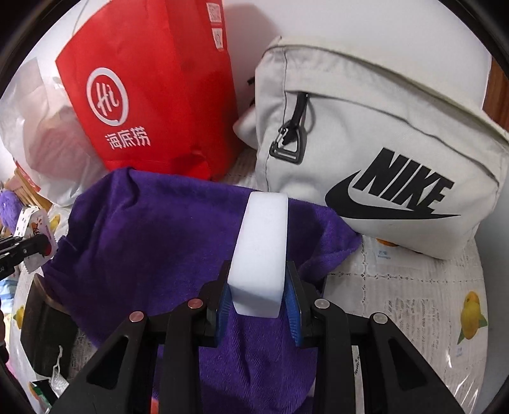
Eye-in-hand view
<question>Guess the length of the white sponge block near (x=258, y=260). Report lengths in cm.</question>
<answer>8.7 centimeters.</answer>
